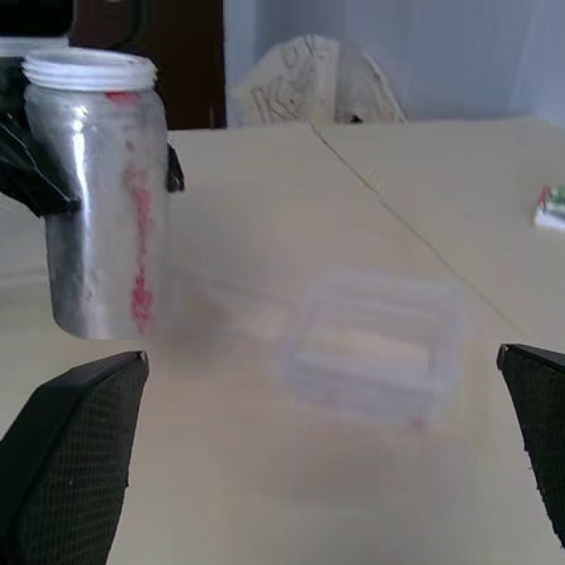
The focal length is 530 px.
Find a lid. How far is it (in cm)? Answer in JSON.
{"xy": [65, 69], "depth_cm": 19.1}
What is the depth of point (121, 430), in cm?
8.8
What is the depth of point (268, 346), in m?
0.361
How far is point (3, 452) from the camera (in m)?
0.063
